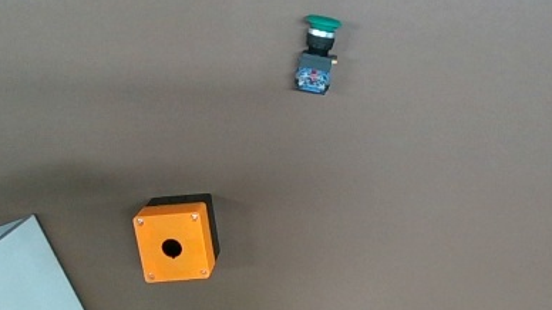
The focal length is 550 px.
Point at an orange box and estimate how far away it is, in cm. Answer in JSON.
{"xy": [174, 228], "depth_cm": 58.6}
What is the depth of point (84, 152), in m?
0.625
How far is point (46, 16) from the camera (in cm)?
58.1
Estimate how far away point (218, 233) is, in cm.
65.6
